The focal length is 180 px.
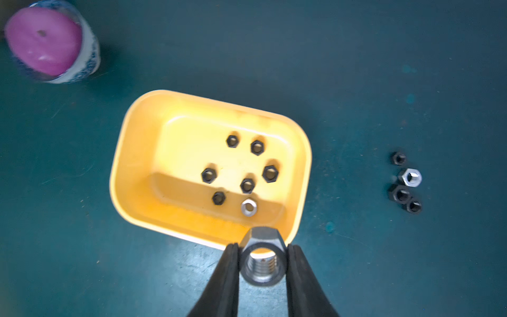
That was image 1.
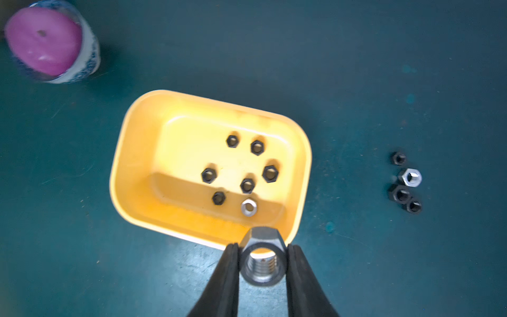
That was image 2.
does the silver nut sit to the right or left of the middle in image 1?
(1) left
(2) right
(2)

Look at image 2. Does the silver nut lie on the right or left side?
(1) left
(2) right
(2)

